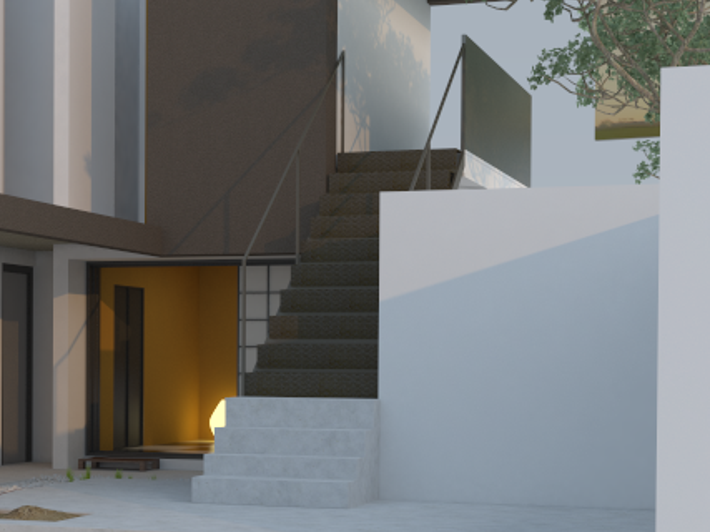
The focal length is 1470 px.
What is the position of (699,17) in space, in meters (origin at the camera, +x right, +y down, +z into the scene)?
(2.56, -1.84, 11.13)

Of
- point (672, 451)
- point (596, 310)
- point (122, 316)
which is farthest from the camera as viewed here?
point (122, 316)

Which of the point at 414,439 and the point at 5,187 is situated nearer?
the point at 414,439

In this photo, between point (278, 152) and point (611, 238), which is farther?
point (278, 152)

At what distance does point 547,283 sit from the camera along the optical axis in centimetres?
1037

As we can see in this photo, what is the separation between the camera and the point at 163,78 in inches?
540

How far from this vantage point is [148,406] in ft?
52.1

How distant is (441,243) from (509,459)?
64.1 inches

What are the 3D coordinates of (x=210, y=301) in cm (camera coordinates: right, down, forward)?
(-169, 42, 1721)

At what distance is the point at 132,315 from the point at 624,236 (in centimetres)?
688

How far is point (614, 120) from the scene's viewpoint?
24.8 metres

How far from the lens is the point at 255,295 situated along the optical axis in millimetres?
14160

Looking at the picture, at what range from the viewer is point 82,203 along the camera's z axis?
14570mm

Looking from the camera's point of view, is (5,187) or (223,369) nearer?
(5,187)

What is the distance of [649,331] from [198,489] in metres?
3.33

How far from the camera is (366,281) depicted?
473 inches

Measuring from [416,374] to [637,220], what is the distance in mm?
1911

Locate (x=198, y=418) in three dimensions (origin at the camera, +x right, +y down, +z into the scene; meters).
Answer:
(-1.84, 1.79, 17.17)

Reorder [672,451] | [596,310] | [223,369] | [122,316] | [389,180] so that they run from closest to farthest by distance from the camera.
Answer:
[672,451] → [596,310] → [389,180] → [122,316] → [223,369]

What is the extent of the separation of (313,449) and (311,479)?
0.35 m

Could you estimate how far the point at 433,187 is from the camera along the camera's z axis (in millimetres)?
12902

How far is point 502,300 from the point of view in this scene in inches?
412

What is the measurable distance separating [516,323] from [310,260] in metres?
2.56
